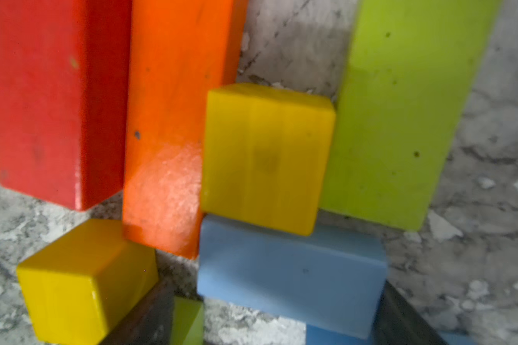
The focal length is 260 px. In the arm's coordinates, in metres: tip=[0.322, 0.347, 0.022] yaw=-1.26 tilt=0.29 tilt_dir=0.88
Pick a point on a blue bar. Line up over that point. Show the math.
Blue bar: at (291, 276)
Spot straight below the gripper: (273, 295)
Offset right in the picture ≈ 0.007 m
Offset up in the picture ≈ 0.013 m
Picture right, in the arm's axes = (cos(yaw), sin(yaw)) = (cos(-1.26), sin(-1.26)) = (0.306, -0.952)
Picture up, in the arm's axes = (-sin(yaw), cos(yaw)) = (0.952, 0.306)
Move = offset right × picture right + offset up × picture up = 0.007 × (0.306, -0.952) + 0.013 × (0.952, 0.306) = (0.015, -0.003) m
New position = tip + move = (0.322, 0.347) + (0.015, -0.003) = (0.337, 0.344) m
Distance to move = √(0.015² + (-0.003)²) = 0.015 m
Lined up to begin with (within 0.02 m)? 0.015 < 0.02, so yes
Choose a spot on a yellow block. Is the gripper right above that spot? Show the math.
Yellow block: at (267, 155)
Spot straight below the gripper: (273, 295)
Offset right in the picture ≈ 0.002 m
Offset up in the picture ≈ 0.056 m
Picture right, in the arm's axes = (cos(yaw), sin(yaw)) = (cos(-1.26), sin(-1.26)) = (0.306, -0.952)
Picture up, in the arm's axes = (-sin(yaw), cos(yaw)) = (0.952, 0.306)
Move = offset right × picture right + offset up × picture up = 0.002 × (0.306, -0.952) + 0.056 × (0.952, 0.306) = (0.054, 0.015) m
New position = tip + move = (0.322, 0.347) + (0.054, 0.015) = (0.376, 0.362) m
Distance to move = √(0.054² + 0.015²) = 0.056 m
Lined up (within 0.02 m)? 0.056 ≥ 0.02, so no
